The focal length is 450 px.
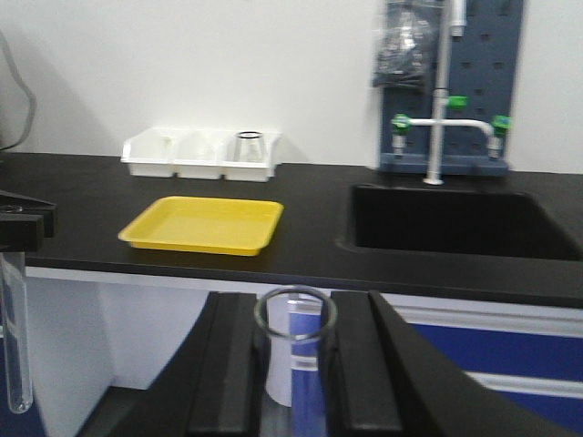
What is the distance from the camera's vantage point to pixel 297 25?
4.667 ft

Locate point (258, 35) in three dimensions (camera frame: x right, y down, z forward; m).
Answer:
(-0.110, -0.539, 1.449)

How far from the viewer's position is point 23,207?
0.294m

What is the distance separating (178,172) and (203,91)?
30.9 cm

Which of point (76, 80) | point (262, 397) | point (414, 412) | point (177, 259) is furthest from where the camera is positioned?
point (76, 80)

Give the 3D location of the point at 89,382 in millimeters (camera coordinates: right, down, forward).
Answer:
(-672, 593, 1505)

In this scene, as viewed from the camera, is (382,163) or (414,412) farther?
(382,163)

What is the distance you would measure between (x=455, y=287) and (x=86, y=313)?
1124 mm

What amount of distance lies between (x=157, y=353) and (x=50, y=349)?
346 mm

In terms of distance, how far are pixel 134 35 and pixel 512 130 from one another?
4.140 ft

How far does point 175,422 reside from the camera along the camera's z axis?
7.4 centimetres

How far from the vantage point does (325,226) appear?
1101 millimetres

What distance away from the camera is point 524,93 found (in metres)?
1.404

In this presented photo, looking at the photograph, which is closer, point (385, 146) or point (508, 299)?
point (508, 299)

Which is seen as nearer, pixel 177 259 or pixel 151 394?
pixel 151 394

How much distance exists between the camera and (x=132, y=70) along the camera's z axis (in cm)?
154.5

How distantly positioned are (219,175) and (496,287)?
0.873 meters

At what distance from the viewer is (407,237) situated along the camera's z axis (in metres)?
1.397

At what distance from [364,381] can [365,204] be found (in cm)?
131.0

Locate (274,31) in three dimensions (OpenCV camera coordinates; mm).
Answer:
(-57, -549, 1438)

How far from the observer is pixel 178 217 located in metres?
1.158

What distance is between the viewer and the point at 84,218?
1145 millimetres

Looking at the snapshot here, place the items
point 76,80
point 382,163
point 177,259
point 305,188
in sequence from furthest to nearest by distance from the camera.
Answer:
point 76,80 → point 382,163 → point 305,188 → point 177,259
